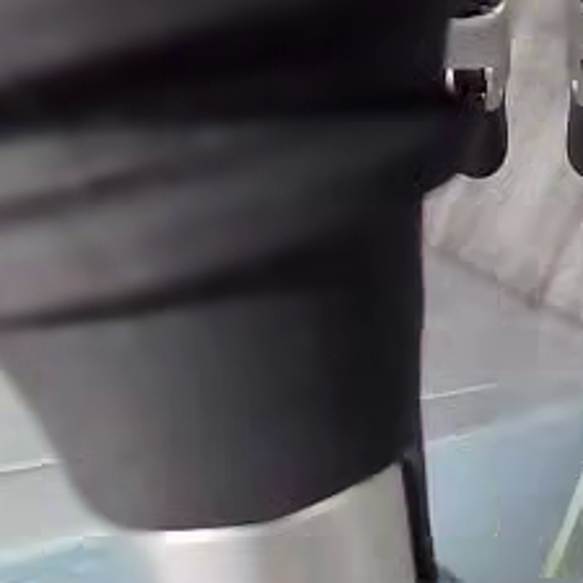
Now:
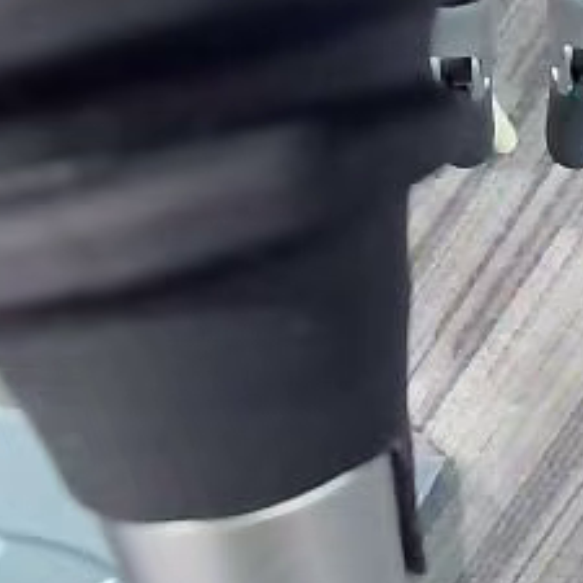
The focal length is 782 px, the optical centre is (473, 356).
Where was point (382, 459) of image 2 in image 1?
on the gripper
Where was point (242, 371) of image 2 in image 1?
on the gripper
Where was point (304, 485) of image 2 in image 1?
on the gripper
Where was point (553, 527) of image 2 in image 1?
out of view
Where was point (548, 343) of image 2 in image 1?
out of view
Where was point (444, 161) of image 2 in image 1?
on the gripper
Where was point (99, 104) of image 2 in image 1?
on the gripper
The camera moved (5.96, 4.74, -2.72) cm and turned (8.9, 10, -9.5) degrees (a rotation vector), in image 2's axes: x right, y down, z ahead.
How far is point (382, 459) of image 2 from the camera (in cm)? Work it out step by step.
In image 1: it moves with the camera, so can't triangulate
Depth ≈ 7.1 cm
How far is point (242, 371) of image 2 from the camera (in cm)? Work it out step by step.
In image 1: it moves with the camera, so can't triangulate
Depth ≈ 5.3 cm
